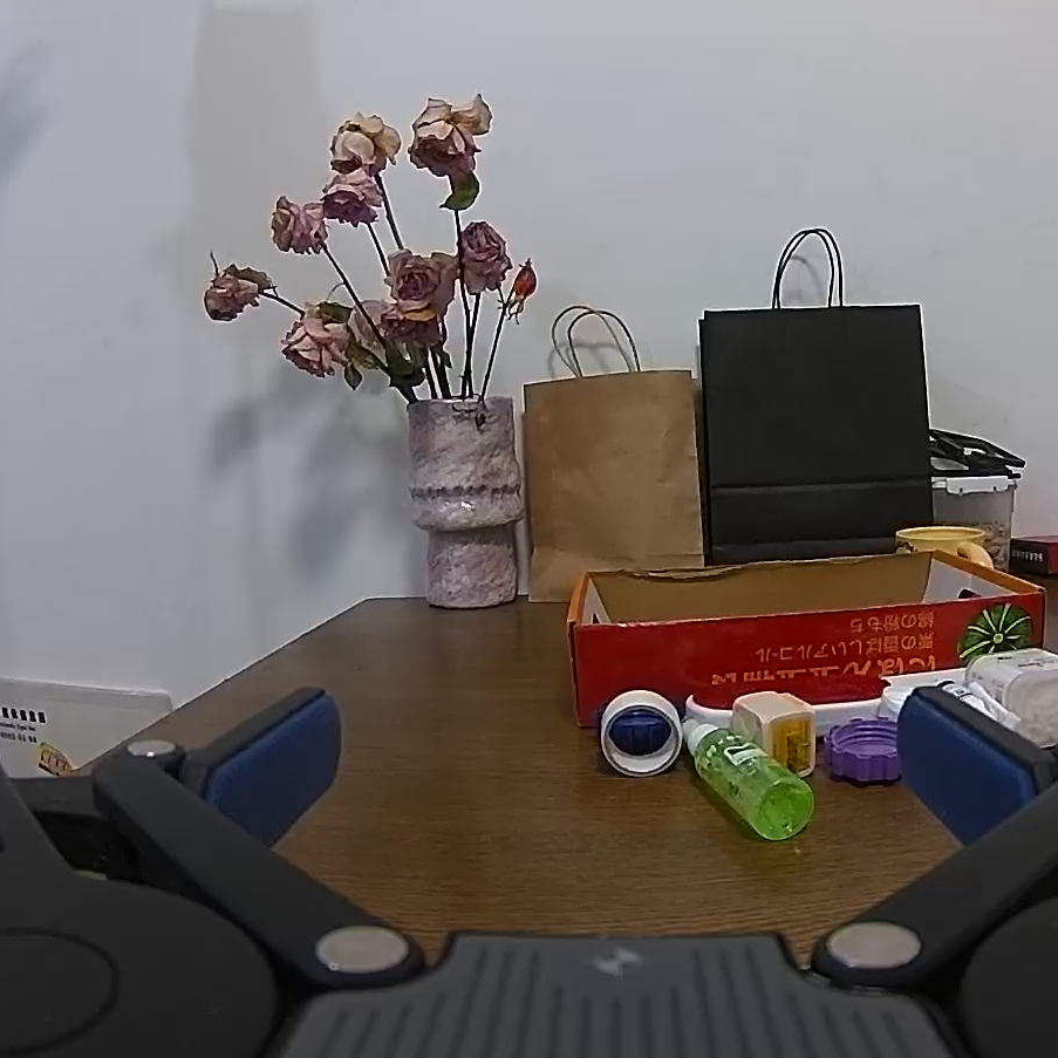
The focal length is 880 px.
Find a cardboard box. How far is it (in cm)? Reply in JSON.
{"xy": [824, 630], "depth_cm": 55.5}
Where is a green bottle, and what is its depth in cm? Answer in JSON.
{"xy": [772, 800], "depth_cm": 38.3}
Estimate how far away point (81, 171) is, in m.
1.109
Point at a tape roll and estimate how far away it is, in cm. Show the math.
Pixel: (641, 731)
Edges: (598, 732), (681, 732)
Size in the image = 681 - 598 = 83 px
Physical size ≈ 4.9 cm
Depth = focal length · physical size / size in the image = 880 · 4.9 / 83 = 52.0 cm
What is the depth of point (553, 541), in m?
1.039
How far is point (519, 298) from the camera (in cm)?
86.6
